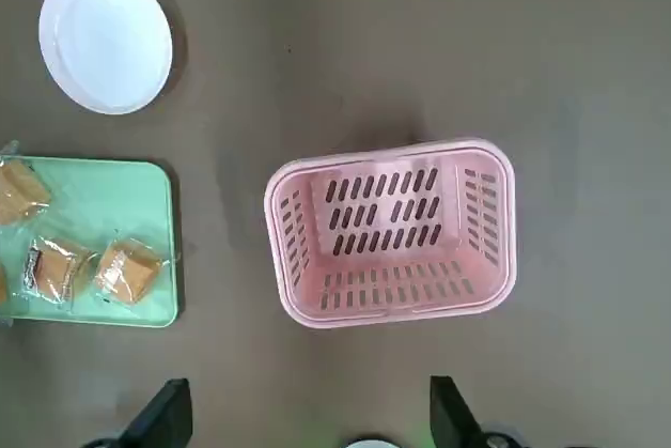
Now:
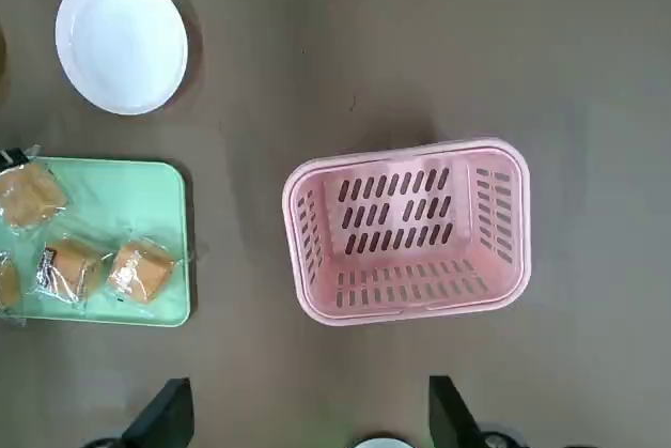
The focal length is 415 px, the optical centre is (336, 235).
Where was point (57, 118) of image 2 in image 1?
[42, 117]
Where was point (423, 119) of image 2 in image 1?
[411, 119]
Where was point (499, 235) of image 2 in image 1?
[486, 237]
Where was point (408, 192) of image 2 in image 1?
[396, 193]
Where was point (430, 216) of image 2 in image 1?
[418, 217]
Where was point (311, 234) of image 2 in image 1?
[296, 235]
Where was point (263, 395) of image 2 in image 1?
[251, 396]
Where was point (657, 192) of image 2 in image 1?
[647, 193]
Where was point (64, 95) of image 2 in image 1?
[49, 95]
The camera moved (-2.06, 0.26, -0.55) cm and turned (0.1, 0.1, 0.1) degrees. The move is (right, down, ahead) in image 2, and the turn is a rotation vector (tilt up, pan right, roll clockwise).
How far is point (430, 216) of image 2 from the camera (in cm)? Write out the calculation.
Match in image 1: (418, 217)
Lens distortion: small
With the camera's turn undone = (418, 217) rotated by (-0.1, -0.1, -0.1) degrees = (417, 218)
Parallax in x = 417 - 430 = -13 px
Pixels from centre = 417 - 336 = 81 px
Depth = (focal length * move right - pixels from centre * move ahead) / parallax = (415 * (-2.06) - 81 * (-0.55)) / (-13) = (-854.9 - (-44.55)) / (-13) = -810.35 / (-13) = 62.3 cm
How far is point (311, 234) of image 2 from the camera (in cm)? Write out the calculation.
Match in image 1: (296, 235)
Lens distortion: small
With the camera's turn undone = (296, 235) rotated by (-0.1, -0.1, -0.1) degrees = (295, 236)
Parallax in x = 295 - 311 = -16 px
Pixels from centre = 295 - 336 = -41 px
Depth = (focal length * move right - pixels from centre * move ahead) / parallax = (415 * (-2.06) - (-41) * (-0.55)) / (-16) = (-854.9 - 22.55) / (-16) = -877.45 / (-16) = 54.8 cm
